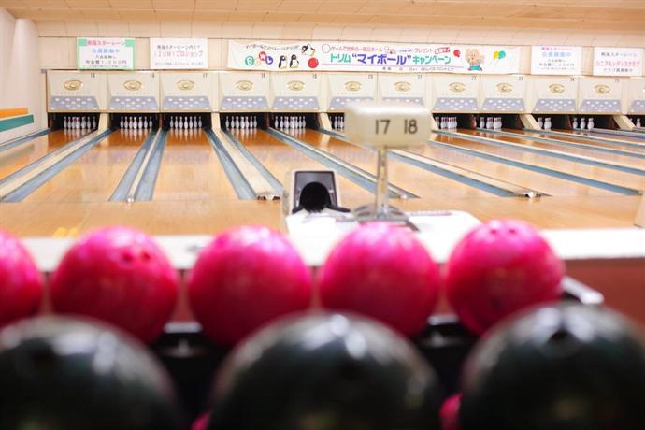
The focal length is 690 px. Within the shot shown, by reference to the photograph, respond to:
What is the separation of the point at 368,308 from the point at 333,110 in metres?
7.89

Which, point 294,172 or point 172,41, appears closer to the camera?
point 294,172

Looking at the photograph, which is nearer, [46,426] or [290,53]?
[46,426]

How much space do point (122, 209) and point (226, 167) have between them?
66.4 inches

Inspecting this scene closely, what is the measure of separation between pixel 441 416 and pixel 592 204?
3.11m

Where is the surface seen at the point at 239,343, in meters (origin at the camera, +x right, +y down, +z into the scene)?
(-0.11, 0.18, 0.94)

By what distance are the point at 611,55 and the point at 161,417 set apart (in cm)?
1017

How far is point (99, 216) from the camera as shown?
10.5 ft

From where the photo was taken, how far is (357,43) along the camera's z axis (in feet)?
29.2

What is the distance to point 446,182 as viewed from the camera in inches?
173

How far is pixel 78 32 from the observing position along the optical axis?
8391 millimetres

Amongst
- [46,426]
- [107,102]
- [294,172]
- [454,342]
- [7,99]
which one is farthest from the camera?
[107,102]

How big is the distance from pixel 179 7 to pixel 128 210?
4575 mm

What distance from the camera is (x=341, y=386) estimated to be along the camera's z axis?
598mm

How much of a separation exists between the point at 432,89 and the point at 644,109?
296 centimetres

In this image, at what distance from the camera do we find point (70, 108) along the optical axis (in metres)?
8.16

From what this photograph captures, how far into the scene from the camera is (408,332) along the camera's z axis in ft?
3.20

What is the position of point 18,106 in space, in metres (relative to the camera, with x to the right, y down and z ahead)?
(-3.20, -1.14, 7.23)

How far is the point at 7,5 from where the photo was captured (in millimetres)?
6801

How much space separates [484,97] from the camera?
9125 mm

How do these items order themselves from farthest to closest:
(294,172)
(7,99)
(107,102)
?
(107,102) → (7,99) → (294,172)

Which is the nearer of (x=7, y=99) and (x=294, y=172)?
(x=294, y=172)

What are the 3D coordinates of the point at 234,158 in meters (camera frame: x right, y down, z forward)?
(-0.71, -0.46, 5.54)
